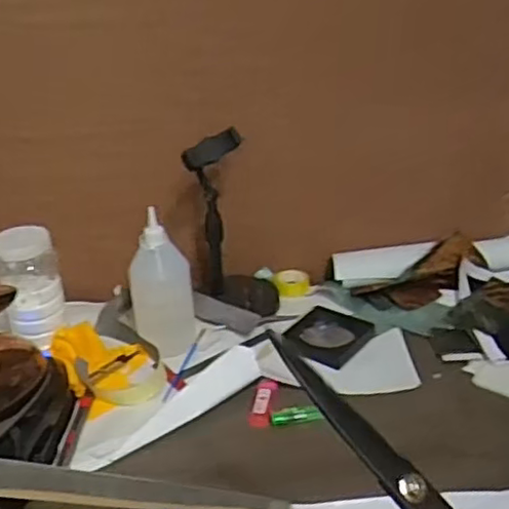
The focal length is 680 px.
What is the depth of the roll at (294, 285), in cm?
99.1
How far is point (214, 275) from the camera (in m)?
0.894
